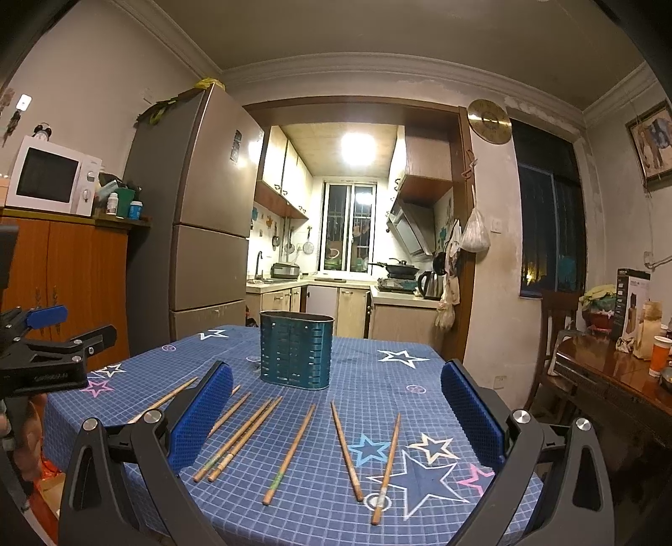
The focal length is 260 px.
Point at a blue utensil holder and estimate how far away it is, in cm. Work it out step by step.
Pixel: (295, 340)
Opposite edges: (260, 347), (331, 353)
Size in pixels = sqrt((331 - 260)**2 + (353 - 347)**2) = 71 px
Actual size ~ 14.2 cm
Depth = focal length * actual size / size in pixels = 260 * 14.2 / 71 = 52.0 cm
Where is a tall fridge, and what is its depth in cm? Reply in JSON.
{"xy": [192, 161], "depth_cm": 86.8}
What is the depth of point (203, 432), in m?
0.076
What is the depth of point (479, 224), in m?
1.309
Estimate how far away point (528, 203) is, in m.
1.356
